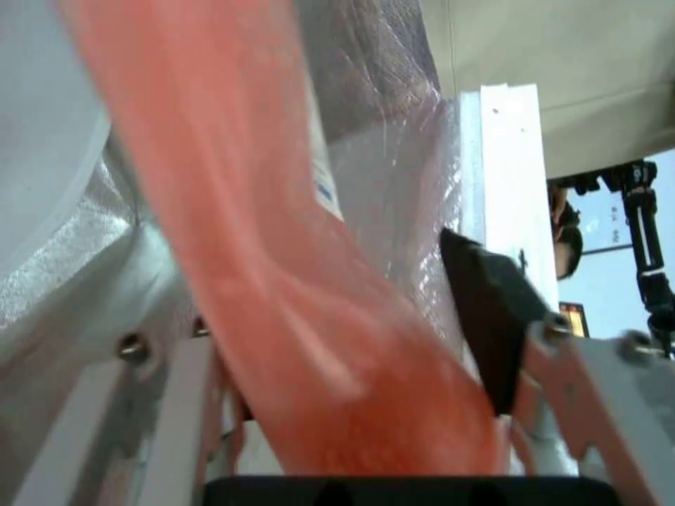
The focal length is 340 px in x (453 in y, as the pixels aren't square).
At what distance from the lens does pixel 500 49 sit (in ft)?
1.927

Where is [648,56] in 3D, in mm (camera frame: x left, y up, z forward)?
(-461, 219, 500)

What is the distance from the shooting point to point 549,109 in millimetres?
565

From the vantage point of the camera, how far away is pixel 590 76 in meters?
0.530

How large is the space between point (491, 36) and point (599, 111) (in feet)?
0.645

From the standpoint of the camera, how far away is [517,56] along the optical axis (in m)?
0.576

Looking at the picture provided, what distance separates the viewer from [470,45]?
1.989ft

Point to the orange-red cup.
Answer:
(282,282)

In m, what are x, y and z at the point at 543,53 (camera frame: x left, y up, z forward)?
(-0.341, 0.248, 0.556)

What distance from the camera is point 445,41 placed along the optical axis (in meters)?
0.624

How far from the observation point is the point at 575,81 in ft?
1.769

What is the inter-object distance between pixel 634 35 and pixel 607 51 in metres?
0.032

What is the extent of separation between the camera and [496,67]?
59.3 cm
